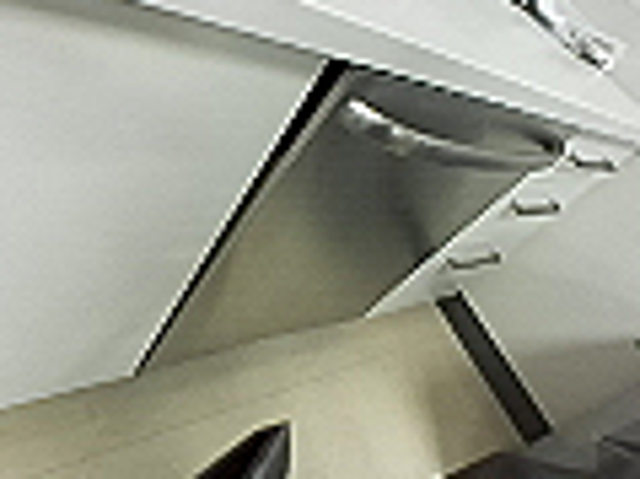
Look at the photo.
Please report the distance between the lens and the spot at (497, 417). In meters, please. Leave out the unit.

1.560

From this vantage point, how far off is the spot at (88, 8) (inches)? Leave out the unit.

13.9

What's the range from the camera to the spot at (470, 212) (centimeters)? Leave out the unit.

98.5

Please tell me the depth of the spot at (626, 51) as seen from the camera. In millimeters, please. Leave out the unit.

1153

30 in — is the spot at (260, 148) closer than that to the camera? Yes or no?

Yes.

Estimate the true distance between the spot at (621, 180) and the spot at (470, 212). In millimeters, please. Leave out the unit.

504

